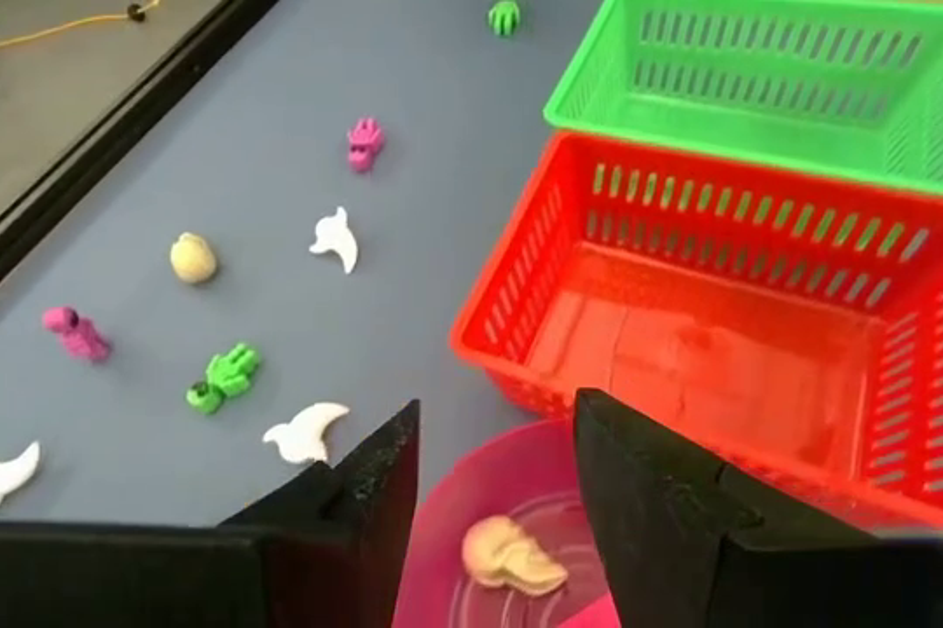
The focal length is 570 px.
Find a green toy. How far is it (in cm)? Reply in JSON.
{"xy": [229, 368], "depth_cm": 25.0}
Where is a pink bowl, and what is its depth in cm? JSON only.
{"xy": [514, 480], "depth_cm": 19.3}
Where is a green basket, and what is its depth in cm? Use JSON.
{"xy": [823, 88], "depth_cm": 27.3}
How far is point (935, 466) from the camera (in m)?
0.163
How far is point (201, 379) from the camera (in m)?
0.262
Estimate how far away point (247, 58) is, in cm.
40.0
